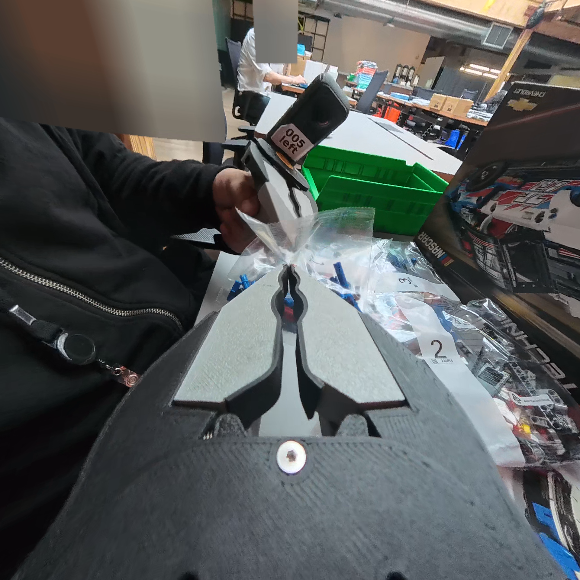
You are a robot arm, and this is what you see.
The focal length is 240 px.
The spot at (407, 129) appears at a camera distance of 399.5 centimeters.
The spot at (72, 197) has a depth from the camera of 24.1 centimeters.
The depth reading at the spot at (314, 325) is 9.0 centimeters.
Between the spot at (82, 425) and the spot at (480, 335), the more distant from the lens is the spot at (480, 335).
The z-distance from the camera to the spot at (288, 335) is 28.9 centimeters.
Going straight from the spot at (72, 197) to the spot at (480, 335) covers 46.3 centimeters.
